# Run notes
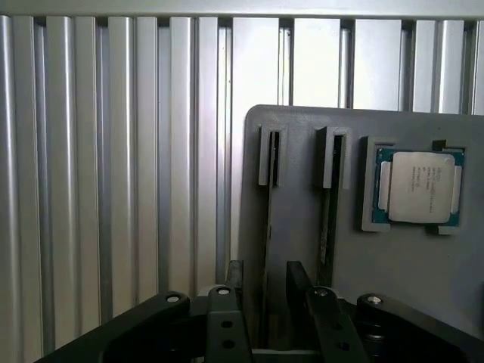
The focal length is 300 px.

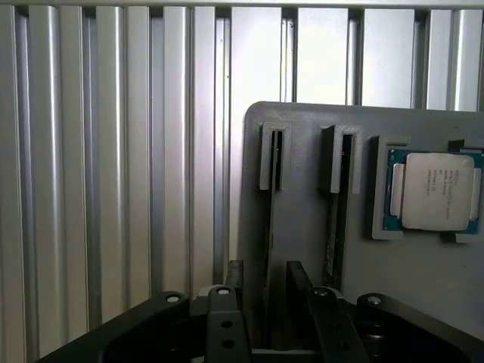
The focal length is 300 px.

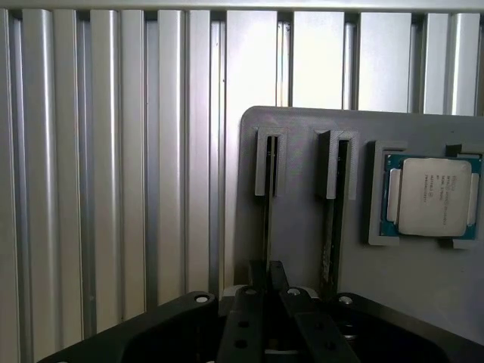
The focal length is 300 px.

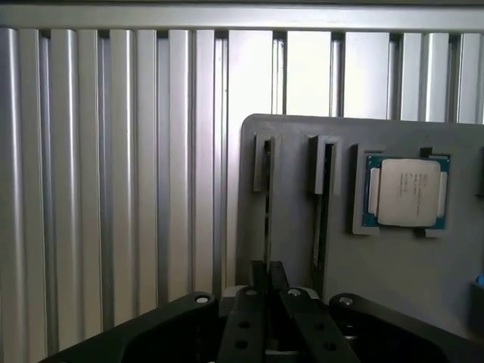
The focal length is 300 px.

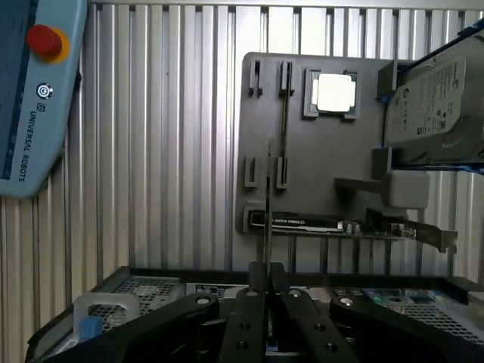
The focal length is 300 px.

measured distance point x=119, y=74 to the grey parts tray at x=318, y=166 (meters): 0.266
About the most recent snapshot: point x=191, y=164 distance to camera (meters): 0.362
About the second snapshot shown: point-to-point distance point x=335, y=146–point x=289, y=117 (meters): 0.036
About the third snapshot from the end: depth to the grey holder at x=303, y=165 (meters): 0.172
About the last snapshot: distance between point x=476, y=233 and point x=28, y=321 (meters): 0.572
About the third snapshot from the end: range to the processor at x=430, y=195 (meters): 0.159
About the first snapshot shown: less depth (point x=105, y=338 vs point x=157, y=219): point x=105, y=338
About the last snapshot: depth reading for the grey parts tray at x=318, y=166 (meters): 0.356
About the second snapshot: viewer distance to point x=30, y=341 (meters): 0.188
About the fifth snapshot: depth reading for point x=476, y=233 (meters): 0.370
